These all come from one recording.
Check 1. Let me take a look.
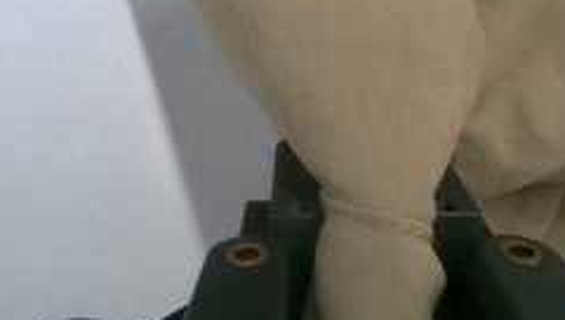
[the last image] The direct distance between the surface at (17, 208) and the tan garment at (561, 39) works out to 13.8 centimeters.
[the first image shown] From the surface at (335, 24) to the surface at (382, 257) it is 3.7 centimeters.
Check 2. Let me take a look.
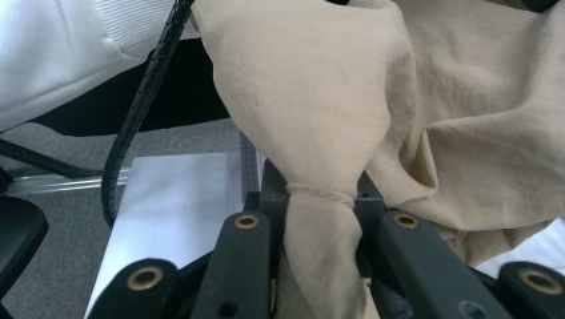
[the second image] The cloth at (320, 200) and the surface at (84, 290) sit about 108.2 centimeters from each other.
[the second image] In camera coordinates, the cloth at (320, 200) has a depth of 7.9 centimeters.
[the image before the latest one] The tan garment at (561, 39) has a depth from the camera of 10.2 centimeters.
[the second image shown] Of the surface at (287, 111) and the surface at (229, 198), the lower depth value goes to the surface at (287, 111).
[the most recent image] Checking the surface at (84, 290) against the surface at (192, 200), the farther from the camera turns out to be the surface at (84, 290).
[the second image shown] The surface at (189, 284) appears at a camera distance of 6.6 centimeters.
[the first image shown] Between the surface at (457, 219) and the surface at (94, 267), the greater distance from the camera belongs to the surface at (94, 267).
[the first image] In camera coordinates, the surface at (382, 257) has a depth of 7.3 centimeters.
